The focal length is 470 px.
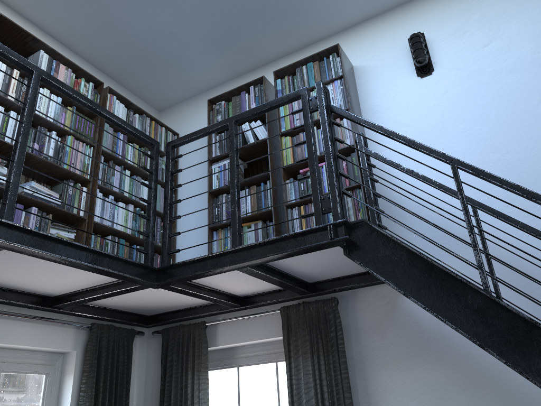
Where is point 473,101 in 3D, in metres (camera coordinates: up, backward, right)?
(0.54, -3.06, 1.32)

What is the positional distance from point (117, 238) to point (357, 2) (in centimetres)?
253

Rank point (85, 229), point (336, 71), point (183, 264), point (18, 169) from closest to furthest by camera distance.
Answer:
point (18, 169) → point (183, 264) → point (85, 229) → point (336, 71)

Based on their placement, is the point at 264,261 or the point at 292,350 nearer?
the point at 264,261

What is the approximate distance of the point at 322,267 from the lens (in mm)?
2774

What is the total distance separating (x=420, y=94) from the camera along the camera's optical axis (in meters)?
3.27

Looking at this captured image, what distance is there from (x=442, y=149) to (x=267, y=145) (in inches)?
49.0

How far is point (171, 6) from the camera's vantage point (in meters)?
3.51

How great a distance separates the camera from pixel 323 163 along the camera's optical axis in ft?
10.4

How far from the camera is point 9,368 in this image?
283 cm

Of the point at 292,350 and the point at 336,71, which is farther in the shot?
the point at 336,71

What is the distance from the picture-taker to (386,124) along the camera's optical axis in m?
3.32

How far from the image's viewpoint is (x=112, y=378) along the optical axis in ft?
10.5

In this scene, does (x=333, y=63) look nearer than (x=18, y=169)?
No

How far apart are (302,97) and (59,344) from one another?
7.27ft

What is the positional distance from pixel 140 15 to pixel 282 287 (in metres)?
2.31

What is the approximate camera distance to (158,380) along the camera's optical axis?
3.51 m

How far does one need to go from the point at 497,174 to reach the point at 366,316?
46.1 inches

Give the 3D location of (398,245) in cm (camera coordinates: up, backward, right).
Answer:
(-27, -208, 57)

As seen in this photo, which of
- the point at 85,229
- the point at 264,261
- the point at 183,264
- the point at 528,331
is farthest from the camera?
the point at 85,229

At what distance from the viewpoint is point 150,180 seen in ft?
9.40

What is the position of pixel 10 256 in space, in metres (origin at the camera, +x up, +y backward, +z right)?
(-0.35, -2.27, -1.26)

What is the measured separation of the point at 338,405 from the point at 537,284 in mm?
1276
